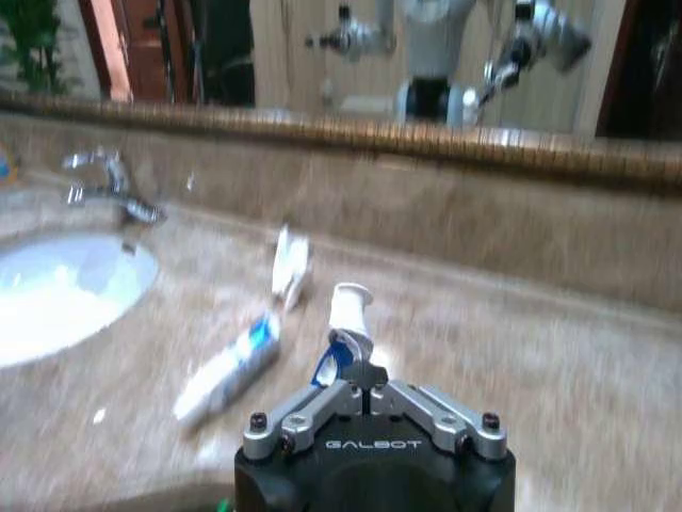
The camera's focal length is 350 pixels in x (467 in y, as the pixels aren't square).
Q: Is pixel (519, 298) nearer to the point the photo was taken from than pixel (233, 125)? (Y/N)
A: Y
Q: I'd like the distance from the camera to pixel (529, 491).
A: 32.1 cm
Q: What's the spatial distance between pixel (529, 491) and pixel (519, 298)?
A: 25.0 cm
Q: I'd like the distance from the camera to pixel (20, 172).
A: 103.6 cm
